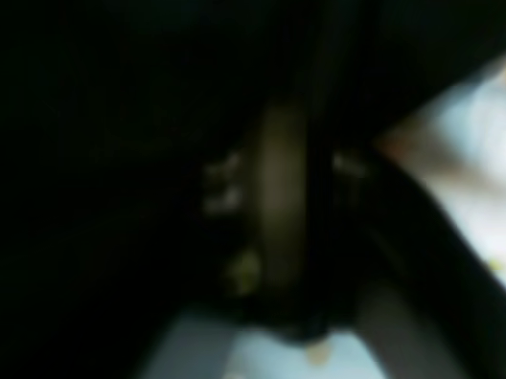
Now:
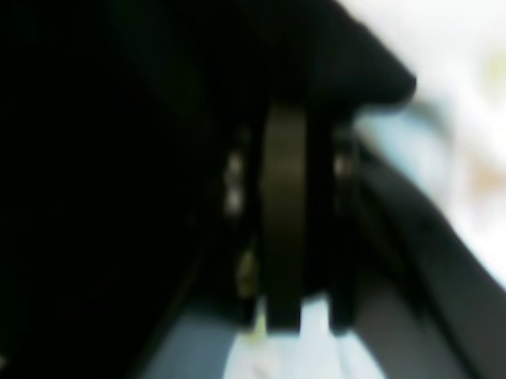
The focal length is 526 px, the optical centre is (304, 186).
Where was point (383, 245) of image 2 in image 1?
on the gripper
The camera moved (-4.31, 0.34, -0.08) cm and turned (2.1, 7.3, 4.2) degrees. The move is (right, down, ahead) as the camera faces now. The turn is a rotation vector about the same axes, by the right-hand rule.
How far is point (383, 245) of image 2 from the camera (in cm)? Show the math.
Same point in image 1: it moves with the camera, so can't triangulate
Depth ≈ 8.0 cm
